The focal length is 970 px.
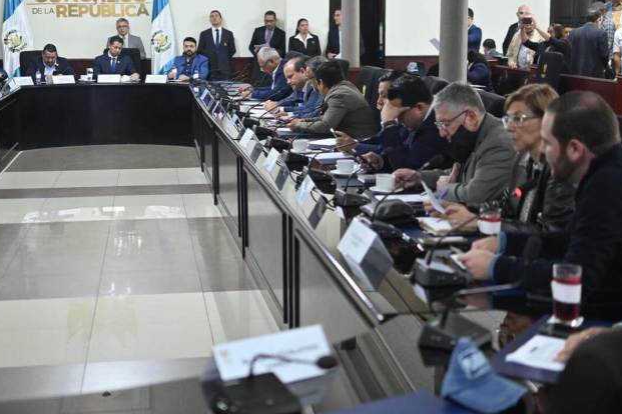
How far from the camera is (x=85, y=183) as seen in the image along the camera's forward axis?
8.35 meters

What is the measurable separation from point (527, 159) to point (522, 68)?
669 cm

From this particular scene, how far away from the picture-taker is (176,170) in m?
9.06

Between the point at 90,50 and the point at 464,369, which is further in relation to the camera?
the point at 90,50

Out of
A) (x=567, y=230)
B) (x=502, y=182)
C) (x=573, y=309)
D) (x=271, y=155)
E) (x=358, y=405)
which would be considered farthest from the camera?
(x=271, y=155)

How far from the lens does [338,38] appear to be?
46.1ft

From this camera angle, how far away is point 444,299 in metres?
2.30

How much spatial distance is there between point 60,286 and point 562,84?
4.75m

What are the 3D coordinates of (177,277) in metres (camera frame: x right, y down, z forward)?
(-0.72, 0.38, 5.18)

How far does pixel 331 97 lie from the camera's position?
20.1 feet

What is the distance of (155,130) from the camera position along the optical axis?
1091cm

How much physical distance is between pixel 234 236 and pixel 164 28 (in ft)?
27.0

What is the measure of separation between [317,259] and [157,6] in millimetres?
11113

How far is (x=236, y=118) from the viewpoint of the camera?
6.84m

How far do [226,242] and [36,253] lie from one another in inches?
45.1

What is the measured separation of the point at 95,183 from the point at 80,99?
279 cm

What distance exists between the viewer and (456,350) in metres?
1.59

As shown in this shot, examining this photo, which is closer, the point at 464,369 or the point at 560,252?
the point at 464,369

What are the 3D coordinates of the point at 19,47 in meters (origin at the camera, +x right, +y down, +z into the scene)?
(-4.08, -2.24, 13.46)

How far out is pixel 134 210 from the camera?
23.3 ft

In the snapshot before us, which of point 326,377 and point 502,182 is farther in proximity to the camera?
point 502,182

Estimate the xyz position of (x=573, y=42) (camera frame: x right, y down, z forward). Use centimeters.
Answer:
(240, -150, 882)

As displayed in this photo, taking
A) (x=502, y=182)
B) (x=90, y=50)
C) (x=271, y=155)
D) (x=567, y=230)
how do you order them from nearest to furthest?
(x=567, y=230) < (x=502, y=182) < (x=271, y=155) < (x=90, y=50)
